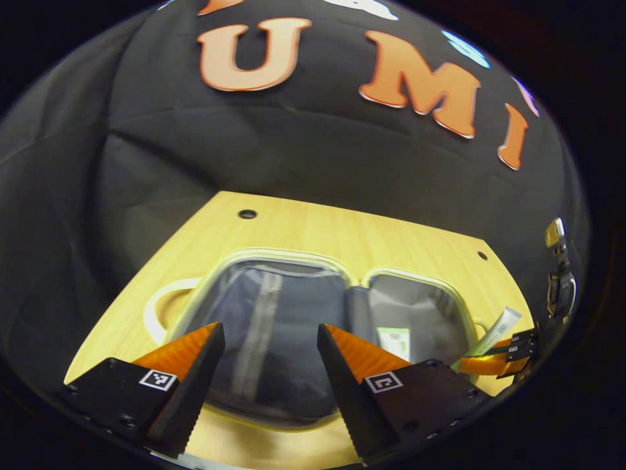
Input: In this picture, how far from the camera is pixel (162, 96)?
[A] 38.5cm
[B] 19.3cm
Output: A
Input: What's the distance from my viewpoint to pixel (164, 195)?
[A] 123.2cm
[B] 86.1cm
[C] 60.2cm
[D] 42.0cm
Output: C
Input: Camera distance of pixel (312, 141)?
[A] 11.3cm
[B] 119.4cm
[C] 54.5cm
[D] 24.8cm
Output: C
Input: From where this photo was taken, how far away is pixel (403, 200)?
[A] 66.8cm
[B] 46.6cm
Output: A
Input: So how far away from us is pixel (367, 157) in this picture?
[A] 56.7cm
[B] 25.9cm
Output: A
